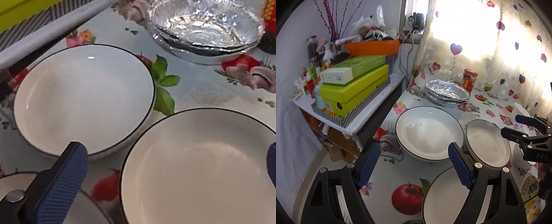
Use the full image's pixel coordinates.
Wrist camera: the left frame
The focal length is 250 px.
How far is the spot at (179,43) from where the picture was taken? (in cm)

29.9 centimeters

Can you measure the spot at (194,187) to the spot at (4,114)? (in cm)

26.2 centimeters

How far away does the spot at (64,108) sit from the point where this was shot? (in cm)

31.0 centimeters

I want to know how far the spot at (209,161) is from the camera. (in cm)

25.4 centimeters

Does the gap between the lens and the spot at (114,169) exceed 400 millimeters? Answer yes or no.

no

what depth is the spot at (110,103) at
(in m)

0.309 meters

